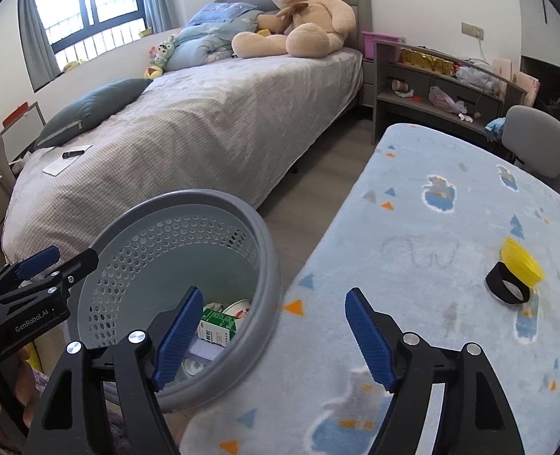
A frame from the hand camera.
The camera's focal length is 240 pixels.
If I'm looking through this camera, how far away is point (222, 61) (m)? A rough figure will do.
1.17 meters
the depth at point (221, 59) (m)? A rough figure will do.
1.25 meters
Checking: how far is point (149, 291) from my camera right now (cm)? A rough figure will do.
33 centimeters
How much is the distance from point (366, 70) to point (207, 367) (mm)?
1594 millimeters
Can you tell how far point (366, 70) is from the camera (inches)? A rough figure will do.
46 inches
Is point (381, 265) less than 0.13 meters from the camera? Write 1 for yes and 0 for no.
0
